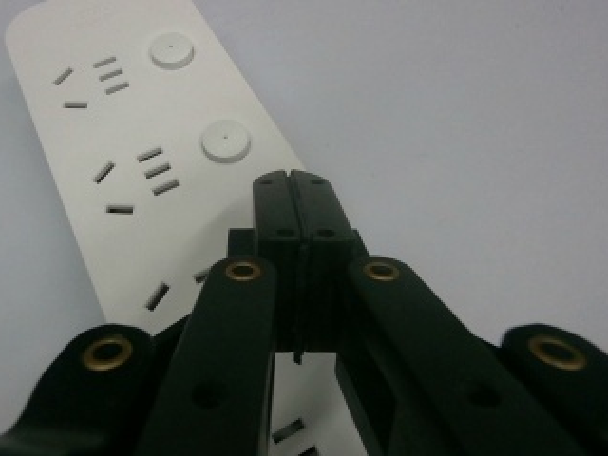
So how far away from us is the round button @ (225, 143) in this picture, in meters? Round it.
0.13
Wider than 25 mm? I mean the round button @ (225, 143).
Nope.
